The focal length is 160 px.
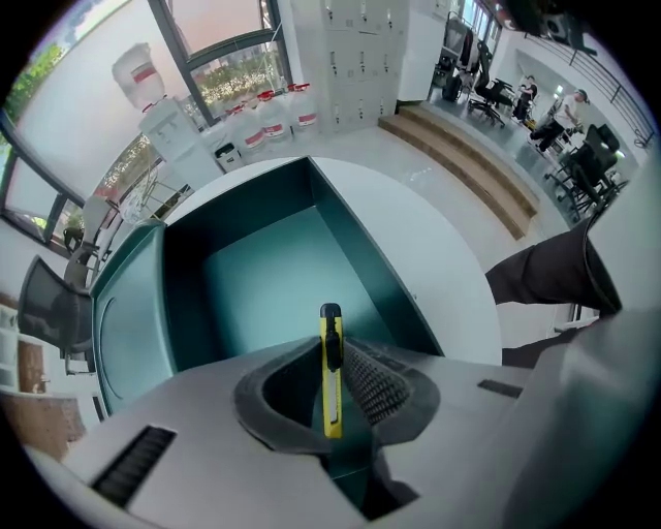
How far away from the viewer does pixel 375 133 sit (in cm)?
145.4

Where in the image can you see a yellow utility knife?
[331,374]

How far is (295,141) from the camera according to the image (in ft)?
4.759

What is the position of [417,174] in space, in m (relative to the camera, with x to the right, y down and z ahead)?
(0.780, -0.783, 1.185)

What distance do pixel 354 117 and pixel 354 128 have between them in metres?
0.137

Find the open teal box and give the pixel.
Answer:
[271,271]

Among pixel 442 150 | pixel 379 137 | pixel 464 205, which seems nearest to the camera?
pixel 464 205

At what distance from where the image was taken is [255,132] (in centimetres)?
114.8

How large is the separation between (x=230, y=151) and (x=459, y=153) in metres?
2.335

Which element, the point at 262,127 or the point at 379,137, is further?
the point at 379,137

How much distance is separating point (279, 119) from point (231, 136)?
1.635ft

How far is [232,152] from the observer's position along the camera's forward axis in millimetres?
1145

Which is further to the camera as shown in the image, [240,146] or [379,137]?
[379,137]

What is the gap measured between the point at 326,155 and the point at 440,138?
1289mm

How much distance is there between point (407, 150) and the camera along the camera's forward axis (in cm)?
132.1

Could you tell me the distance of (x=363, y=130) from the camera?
1.486 m

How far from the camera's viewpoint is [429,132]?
4.196 ft

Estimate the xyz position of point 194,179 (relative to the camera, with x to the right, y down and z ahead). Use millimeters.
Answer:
(-1248, -755, 1062)

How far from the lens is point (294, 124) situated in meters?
1.308
